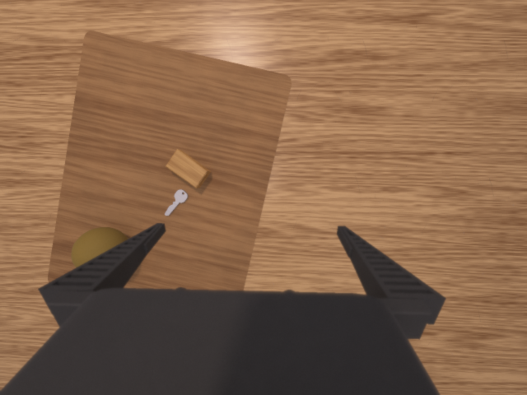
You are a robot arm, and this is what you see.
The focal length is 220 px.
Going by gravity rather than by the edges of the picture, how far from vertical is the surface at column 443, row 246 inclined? 90°
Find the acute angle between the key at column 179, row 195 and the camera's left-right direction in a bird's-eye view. 49°
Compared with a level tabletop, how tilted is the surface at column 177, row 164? 0°
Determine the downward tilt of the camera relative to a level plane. 85°
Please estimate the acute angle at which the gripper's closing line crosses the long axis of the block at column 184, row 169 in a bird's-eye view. 35°
